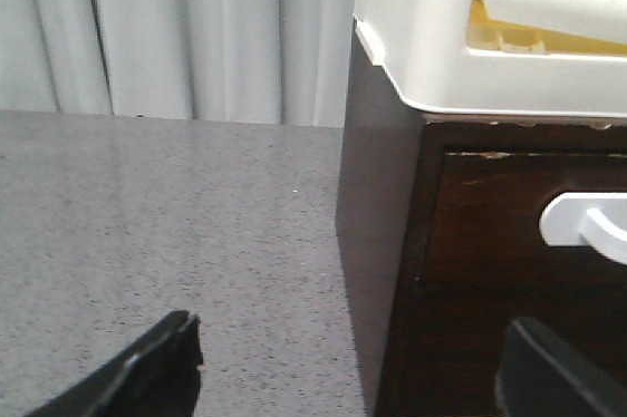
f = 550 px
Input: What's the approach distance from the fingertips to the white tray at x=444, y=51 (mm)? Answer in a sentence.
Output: Measured along the approach axis, the fingertips are short of the white tray at x=444, y=51 by 148 mm.
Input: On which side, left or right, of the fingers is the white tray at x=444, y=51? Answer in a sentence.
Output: Compared with the jaws, the white tray at x=444, y=51 is off to the right.
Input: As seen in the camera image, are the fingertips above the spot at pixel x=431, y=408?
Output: Yes.
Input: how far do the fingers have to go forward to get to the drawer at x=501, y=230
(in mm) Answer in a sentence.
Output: Counting only the direction the gripper points, the drawer at x=501, y=230 is ahead of the jaw tips by 153 mm.
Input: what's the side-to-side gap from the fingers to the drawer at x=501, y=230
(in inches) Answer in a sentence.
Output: To line the gripper up with the drawer at x=501, y=230, it needs to move 3.0 in right.
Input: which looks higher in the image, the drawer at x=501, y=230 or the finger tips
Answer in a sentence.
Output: In the image, the drawer at x=501, y=230 appears higher than the finger tips.
